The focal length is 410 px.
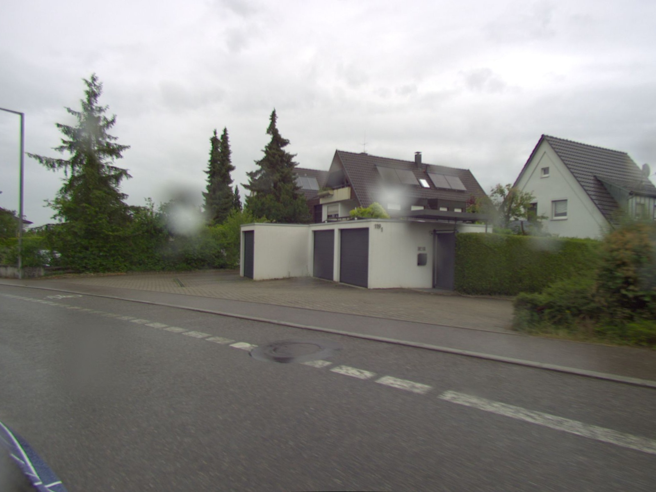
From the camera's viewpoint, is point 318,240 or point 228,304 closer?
point 228,304

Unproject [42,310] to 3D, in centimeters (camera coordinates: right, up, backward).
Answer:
(-709, -157, -1048)

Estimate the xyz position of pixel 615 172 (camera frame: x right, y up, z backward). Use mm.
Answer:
(18704, 4638, -25835)

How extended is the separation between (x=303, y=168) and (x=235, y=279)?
28.5 metres

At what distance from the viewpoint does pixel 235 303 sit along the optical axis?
1034 cm

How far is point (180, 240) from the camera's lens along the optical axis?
23.7 meters

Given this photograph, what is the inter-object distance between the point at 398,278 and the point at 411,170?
26355 mm

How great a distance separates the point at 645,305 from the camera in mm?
5892

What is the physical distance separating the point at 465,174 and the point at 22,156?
123 feet

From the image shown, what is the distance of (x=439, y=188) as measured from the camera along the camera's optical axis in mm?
39203

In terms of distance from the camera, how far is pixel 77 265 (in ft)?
72.3

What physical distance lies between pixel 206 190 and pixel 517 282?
3615 centimetres

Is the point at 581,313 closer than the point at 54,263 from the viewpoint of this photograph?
Yes

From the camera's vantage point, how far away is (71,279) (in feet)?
65.8

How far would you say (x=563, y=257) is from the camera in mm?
15379

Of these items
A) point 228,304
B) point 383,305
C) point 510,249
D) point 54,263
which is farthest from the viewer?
point 54,263

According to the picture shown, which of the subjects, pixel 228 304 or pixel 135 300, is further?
pixel 135 300

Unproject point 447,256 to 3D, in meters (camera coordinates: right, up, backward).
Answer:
(4.35, -0.37, -14.63)

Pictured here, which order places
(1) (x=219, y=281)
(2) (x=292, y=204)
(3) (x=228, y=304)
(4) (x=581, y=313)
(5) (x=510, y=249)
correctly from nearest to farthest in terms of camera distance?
(4) (x=581, y=313)
(3) (x=228, y=304)
(5) (x=510, y=249)
(1) (x=219, y=281)
(2) (x=292, y=204)

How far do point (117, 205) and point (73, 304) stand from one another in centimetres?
1417

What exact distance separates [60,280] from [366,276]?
1511 centimetres

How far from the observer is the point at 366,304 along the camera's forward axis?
32.1 feet

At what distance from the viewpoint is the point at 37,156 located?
72.1ft
